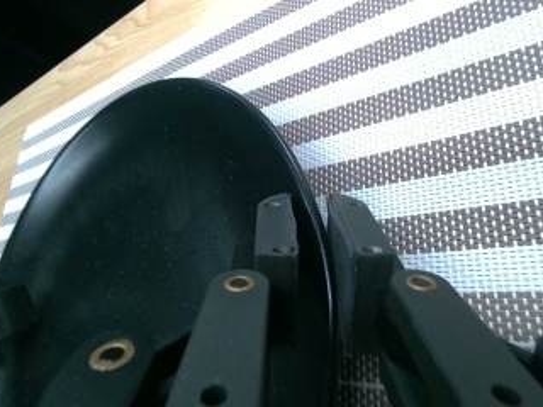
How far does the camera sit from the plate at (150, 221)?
~17 cm
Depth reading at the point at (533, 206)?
~9 cm
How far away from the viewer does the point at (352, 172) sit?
~13 cm
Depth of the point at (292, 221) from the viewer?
~8 cm
